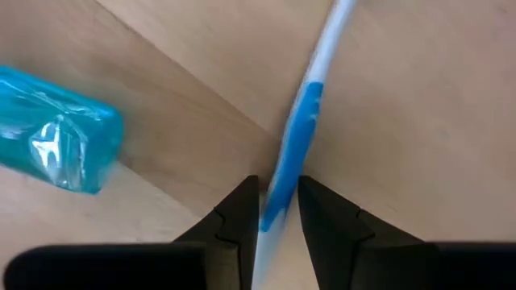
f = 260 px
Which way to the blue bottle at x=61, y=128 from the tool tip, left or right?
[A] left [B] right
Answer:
A
